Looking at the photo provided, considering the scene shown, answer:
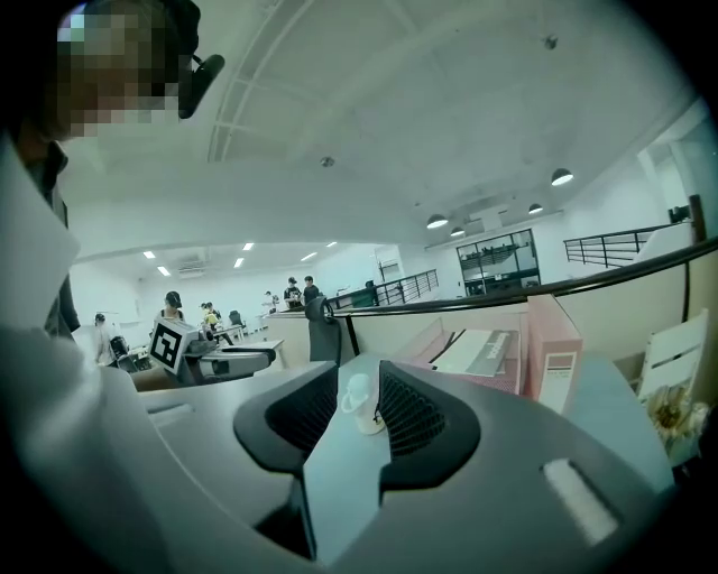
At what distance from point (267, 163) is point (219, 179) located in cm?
84.6

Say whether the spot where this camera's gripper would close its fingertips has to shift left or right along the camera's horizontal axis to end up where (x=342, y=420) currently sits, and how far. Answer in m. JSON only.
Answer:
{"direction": "left", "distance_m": 0.054}

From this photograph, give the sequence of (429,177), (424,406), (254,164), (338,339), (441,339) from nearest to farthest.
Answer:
(424,406)
(441,339)
(338,339)
(254,164)
(429,177)

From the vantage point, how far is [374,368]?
80.1 cm

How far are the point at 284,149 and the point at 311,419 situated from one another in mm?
3186

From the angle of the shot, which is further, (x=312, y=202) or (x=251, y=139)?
(x=312, y=202)

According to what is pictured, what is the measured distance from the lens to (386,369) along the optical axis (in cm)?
9.4

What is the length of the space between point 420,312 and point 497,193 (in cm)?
622.7

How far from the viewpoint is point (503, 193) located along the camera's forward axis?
4.229 m

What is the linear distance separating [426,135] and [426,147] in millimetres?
312

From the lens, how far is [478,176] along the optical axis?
11.623ft

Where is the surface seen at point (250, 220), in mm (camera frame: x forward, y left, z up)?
(2155, 1619, 859)

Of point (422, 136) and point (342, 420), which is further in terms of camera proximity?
point (422, 136)

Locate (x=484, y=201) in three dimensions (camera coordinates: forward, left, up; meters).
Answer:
(4.704, -4.202, 2.641)

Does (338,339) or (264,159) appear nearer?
(338,339)

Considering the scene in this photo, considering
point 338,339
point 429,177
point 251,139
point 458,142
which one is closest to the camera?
point 338,339

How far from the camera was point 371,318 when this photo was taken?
97.3cm

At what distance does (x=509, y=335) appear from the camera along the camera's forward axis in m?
0.318

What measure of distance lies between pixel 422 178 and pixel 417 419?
4.550 meters

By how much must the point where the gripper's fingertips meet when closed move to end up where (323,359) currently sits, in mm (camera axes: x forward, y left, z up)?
(906, 232, -468)

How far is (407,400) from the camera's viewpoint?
0.240 feet

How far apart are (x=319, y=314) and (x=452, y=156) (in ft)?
13.448

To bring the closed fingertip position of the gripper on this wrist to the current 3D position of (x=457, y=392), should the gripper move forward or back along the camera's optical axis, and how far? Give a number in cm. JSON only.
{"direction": "back", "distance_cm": 4.7}

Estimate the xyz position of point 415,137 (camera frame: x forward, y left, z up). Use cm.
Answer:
(240.9, -97.8, 252.3)

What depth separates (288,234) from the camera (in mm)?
2594

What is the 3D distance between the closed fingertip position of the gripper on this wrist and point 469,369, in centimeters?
28.4

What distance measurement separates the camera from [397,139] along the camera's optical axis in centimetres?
244.7
